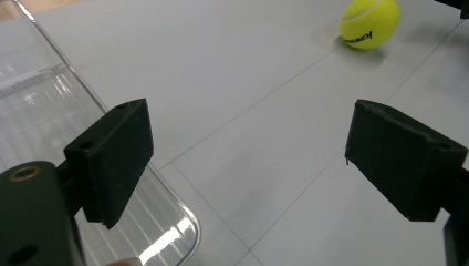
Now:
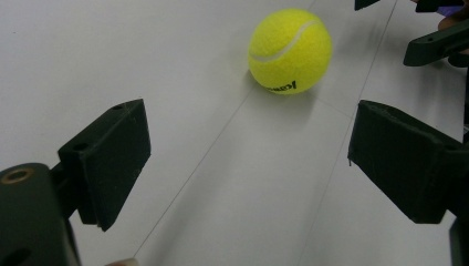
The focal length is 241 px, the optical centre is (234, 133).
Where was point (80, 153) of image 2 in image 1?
on the gripper
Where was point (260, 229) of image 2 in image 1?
[339, 105]
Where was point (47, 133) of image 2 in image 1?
[224, 41]
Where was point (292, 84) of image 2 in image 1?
[369, 34]
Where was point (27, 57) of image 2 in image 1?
[214, 12]
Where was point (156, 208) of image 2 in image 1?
[278, 81]
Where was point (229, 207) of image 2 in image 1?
[320, 91]
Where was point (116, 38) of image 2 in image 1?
[258, 11]
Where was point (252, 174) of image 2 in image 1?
[336, 81]
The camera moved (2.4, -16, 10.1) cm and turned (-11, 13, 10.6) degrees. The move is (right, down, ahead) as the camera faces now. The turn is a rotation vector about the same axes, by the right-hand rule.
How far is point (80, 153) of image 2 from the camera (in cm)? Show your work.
Match in image 1: it moves with the camera, so can't triangulate
Depth by eye ≈ 6.2 cm
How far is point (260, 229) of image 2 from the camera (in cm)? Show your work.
Match in image 1: (339, 105)
Lens distortion: small
Without the rotation = (339, 105) rotated by (11, -13, -10.6) degrees = (271, 46)
Shift in y = 46 - 229 = -183 px
Pixels from centre = 46 - 133 = -87 px
Depth = (focal length * move down - pixels from centre * move ahead) / shift = (241 * (-16) - (-87) * 10.1) / (-183) = (-3856 - (-878.7)) / (-183) = -2977.3 / (-183) = 16.3 cm
